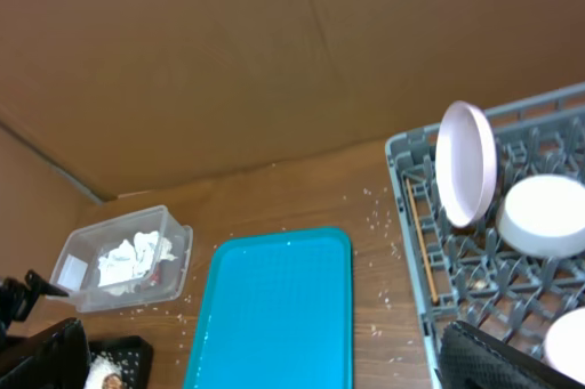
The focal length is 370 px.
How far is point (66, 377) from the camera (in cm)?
8.5
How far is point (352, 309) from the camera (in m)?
0.619
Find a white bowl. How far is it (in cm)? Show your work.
Pixel: (549, 216)
Opposite edges: (548, 175), (548, 256)
Size in the image = 256 - 175 = 81 px
Real size ~ 11.1 cm
Distance from the camera = focal length * real size / size in the image = 370 * 11.1 / 81 = 50.7 cm
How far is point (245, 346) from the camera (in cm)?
67.0
